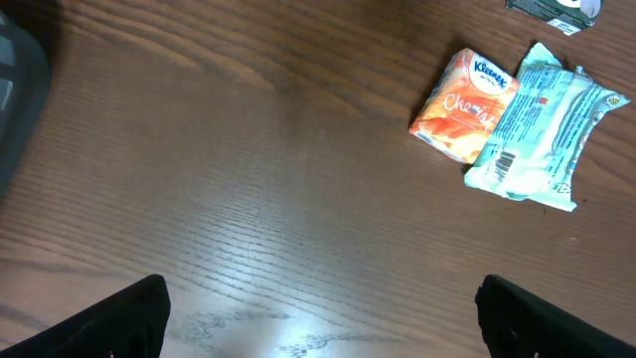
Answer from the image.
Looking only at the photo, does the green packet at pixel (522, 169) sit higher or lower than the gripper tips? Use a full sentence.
In the photo, the green packet at pixel (522, 169) appears higher than the gripper tips.

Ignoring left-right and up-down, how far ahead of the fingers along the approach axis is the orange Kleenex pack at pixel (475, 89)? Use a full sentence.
Along the tool axis, the orange Kleenex pack at pixel (475, 89) sits beyond the tool tip by 0.174 metres.

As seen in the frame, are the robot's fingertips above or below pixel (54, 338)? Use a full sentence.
In the frame, the robot's fingertips are above pixel (54, 338).

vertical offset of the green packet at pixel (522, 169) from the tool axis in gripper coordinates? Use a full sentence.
In gripper coordinates, the vertical correction needed to align with the green packet at pixel (522, 169) is 0.030 metres down.

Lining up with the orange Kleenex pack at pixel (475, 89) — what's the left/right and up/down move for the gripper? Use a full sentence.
The sideways and vertical offset from the gripper's axis to the orange Kleenex pack at pixel (475, 89) is 0.117 metres to the right and 0.027 metres up.

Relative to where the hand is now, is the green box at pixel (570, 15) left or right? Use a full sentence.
To line up with the green box at pixel (570, 15), the gripper must shift right.

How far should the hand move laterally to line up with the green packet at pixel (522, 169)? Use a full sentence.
The TCP must translate sideways to align with the green packet at pixel (522, 169), by 0.157 metres to the right.

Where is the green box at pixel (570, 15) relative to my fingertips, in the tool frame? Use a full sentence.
Using the gripper's own axes, the move from the fingertips to the green box at pixel (570, 15) is 0.195 metres to the right, 0.078 metres up and 0.209 metres forward.

